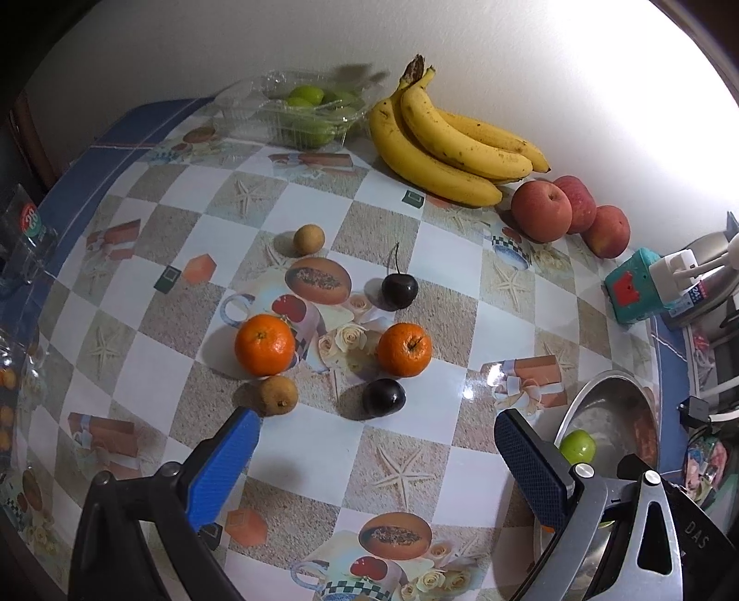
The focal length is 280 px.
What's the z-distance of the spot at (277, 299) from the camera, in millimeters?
About 208 millimeters

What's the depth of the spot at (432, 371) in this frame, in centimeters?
About 20.9 centimeters

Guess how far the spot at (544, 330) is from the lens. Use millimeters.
About 241 millimeters

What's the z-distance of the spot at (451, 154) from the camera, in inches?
About 9.4 inches

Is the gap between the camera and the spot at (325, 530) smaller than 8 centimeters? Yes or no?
No

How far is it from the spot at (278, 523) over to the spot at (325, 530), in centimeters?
About 3.3 centimeters

